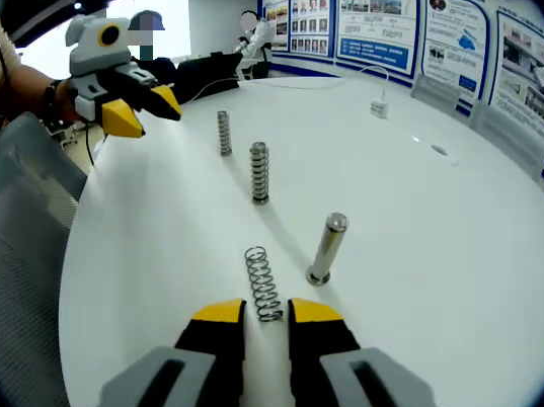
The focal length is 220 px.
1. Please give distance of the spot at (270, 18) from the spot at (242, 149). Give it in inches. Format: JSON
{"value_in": 177.7}
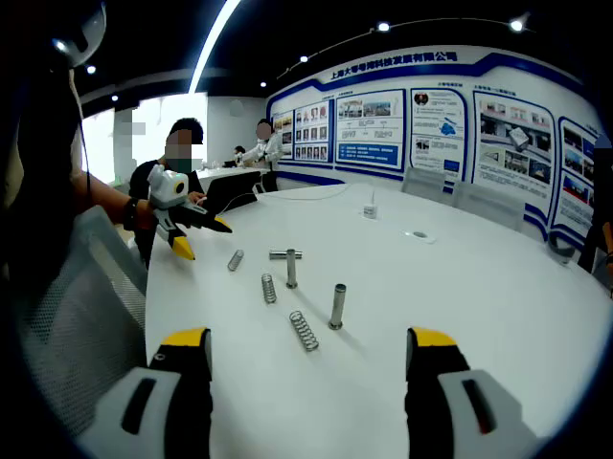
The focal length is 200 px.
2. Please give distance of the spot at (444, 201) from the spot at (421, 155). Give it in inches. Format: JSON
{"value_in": 21.9}
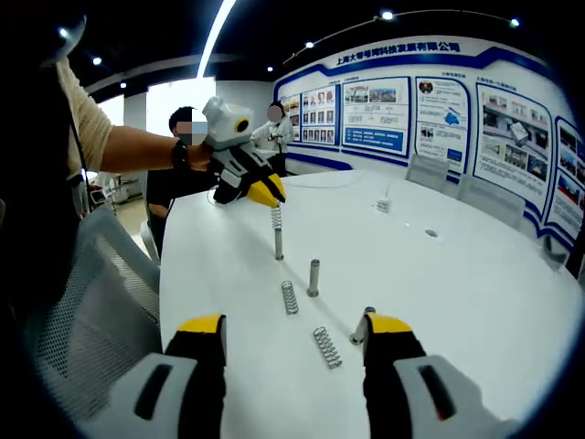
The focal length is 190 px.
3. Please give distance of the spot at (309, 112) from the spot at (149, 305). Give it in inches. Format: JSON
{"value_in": 149.5}
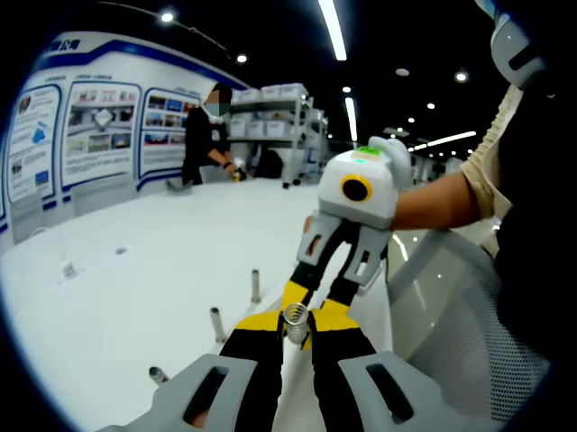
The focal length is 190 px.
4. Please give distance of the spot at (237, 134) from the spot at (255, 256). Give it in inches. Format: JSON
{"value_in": 104.9}
